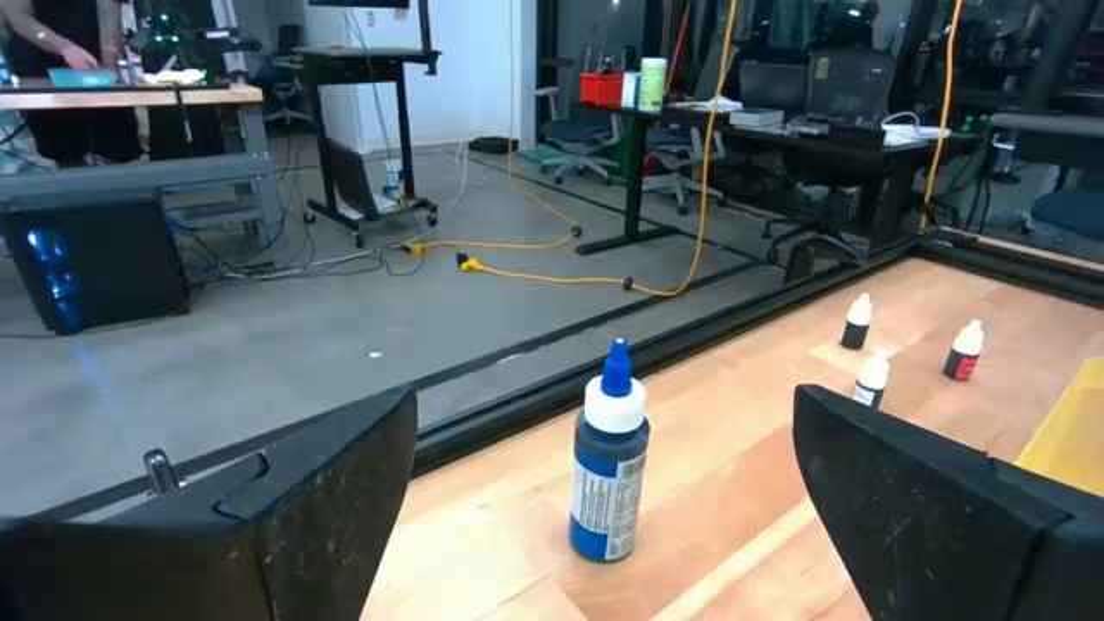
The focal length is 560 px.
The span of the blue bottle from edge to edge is 3.2 centimeters.
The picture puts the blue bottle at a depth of 25.0 centimeters.
